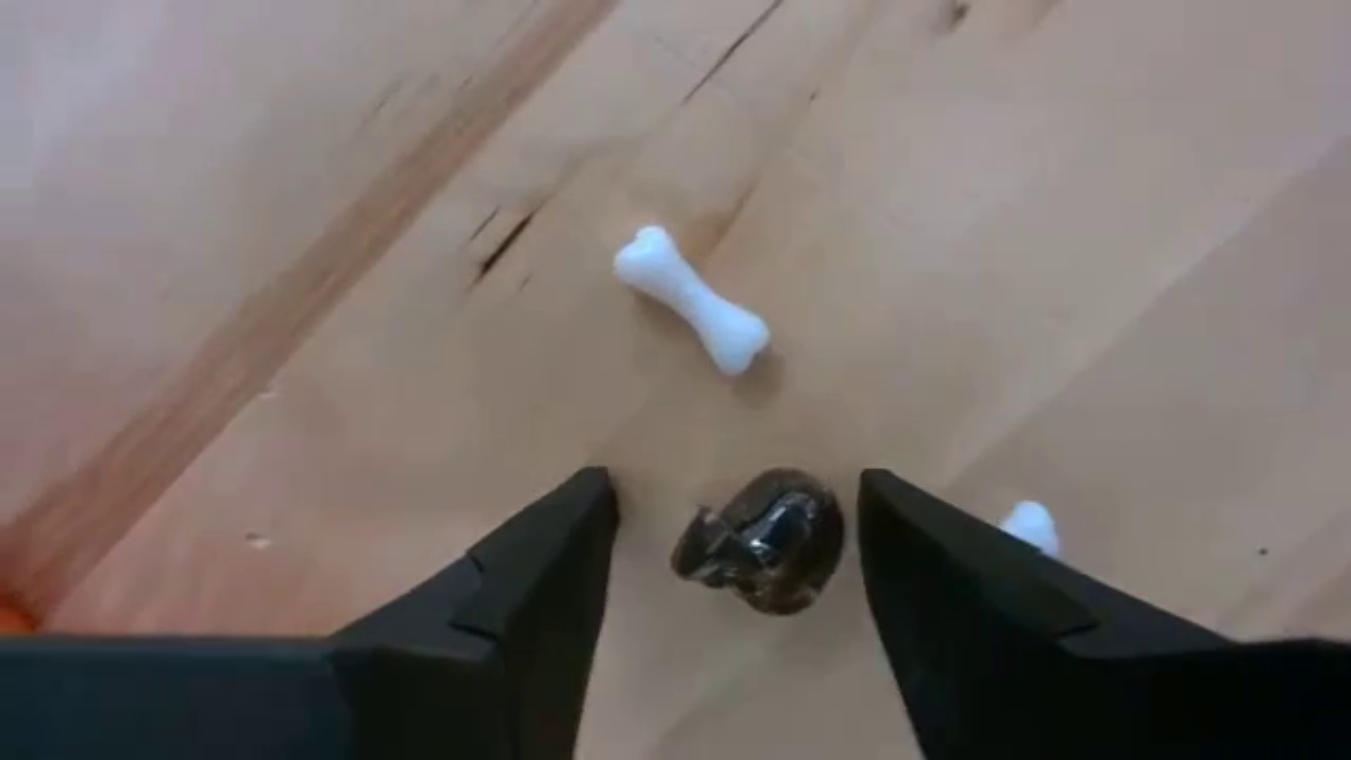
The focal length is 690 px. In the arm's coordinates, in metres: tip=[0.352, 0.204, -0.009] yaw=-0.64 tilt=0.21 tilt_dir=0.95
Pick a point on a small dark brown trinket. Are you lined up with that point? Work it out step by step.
Small dark brown trinket: pixel (760, 541)
Spot straight below the gripper: (743, 504)
Error right in the picture ≈ 0.001 m
Error up in the picture ≈ -0.002 m
Picture right, in the arm's axes = (cos(yaw), sin(yaw)) = (cos(-0.64), sin(-0.64)) = (0.802, -0.597)
Picture up, in the arm's axes = (-sin(yaw), cos(yaw)) = (0.597, 0.802)
Move = error right · picture right + error up · picture up = 0.001 · (0.802, -0.597) + (-0.002) · (0.597, 0.802) = (0.000, -0.002) m
Goal = tip + move = (0.352, 0.204) + (0.000, -0.002) = (0.352, 0.202) m
Distance to move = √(0.000² + (-0.002)²) = 0.002 m
Lined up (within 0.02 m)? 0.002 < 0.02, so yes
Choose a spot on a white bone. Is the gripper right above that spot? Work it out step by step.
White bone: pixel (691, 298)
Spot straight below the gripper: (743, 504)
Error right in the picture ≈ -0.008 m
Error up in the picture ≈ 0.033 m
Picture right, in the arm's axes = (cos(yaw), sin(yaw)) = (cos(-0.64), sin(-0.64)) = (0.802, -0.597)
Picture up, in the arm's axes = (-sin(yaw), cos(yaw)) = (0.597, 0.802)
Move = error right · picture right + error up · picture up = -0.008 · (0.802, -0.597) + 0.033 · (0.597, 0.802) = (0.013, 0.031) m
Goal = tip + move = (0.352, 0.204) + (0.013, 0.031) = (0.365, 0.235) m
Distance to move = √(0.013² + 0.031²) = 0.034 m
Lined up (within 0.02 m)? 0.034 ≥ 0.02, so no
